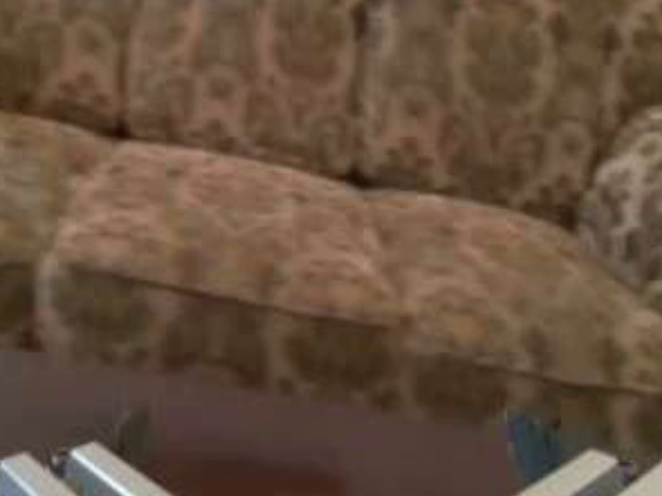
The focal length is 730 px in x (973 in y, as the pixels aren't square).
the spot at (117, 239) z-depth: 1.125 m
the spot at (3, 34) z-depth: 1.552 m
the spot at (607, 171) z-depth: 1.699 m
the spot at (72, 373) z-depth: 0.755 m
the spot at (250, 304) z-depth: 1.101 m
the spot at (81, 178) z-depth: 1.367 m
